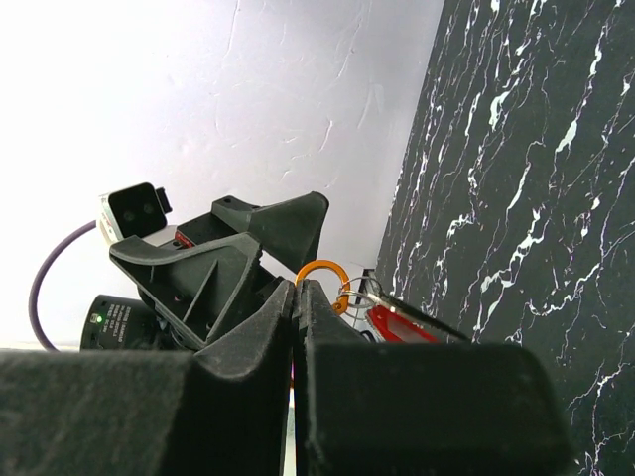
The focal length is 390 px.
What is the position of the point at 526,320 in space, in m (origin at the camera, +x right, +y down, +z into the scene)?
(0.185, 0.070, 0.344)

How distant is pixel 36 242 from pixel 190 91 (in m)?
0.423

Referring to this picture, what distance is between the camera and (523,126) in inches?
15.00

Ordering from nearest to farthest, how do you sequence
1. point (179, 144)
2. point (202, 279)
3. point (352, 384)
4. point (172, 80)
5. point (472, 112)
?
point (352, 384) < point (202, 279) < point (472, 112) < point (172, 80) < point (179, 144)

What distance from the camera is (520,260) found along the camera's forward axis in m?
0.361

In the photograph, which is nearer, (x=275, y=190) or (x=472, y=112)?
(x=472, y=112)

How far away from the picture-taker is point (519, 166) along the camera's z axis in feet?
1.247

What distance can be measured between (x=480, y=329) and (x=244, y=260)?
0.967 feet

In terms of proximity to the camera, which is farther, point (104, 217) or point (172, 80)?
point (172, 80)

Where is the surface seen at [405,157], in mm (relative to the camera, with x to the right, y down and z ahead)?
(157, -153, 705)

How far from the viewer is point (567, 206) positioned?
31.4cm

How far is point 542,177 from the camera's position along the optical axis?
0.347 meters

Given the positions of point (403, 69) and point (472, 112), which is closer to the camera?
point (472, 112)

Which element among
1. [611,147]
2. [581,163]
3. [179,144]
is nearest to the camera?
[611,147]

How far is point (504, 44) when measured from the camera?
43.2 cm

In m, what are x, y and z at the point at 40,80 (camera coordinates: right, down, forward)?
(-0.456, -0.264, 0.633)

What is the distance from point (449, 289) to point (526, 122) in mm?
210

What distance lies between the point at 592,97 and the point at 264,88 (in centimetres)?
50.2

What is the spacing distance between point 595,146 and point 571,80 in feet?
0.236

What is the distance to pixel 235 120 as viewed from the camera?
687mm

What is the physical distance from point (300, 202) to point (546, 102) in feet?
0.833

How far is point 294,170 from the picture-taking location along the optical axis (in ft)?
2.399

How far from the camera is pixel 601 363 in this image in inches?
10.46
